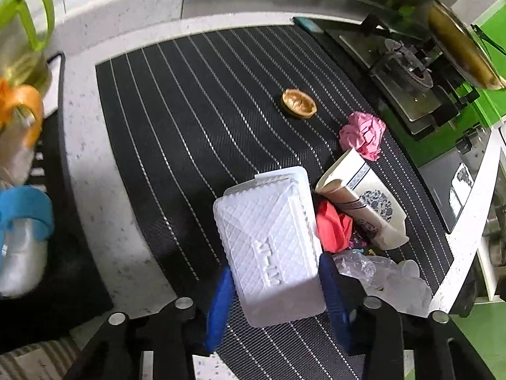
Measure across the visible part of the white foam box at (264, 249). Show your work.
True size ≈ 4.2 cm
Edge pixels: (227, 258), (318, 238)
Size in the image = √((318 - 227)² + (258 - 238)²) = 93 px
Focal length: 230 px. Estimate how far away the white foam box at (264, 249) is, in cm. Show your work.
Distance from the camera = focal length · true size / size in the image = 230 · 4.2 / 93 = 10.4 cm
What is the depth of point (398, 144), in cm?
27.6
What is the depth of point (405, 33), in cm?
51.3
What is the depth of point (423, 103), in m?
0.332
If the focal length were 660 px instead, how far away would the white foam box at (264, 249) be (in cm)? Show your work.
Distance from the camera = focal length · true size / size in the image = 660 · 4.2 / 93 = 29.8 cm
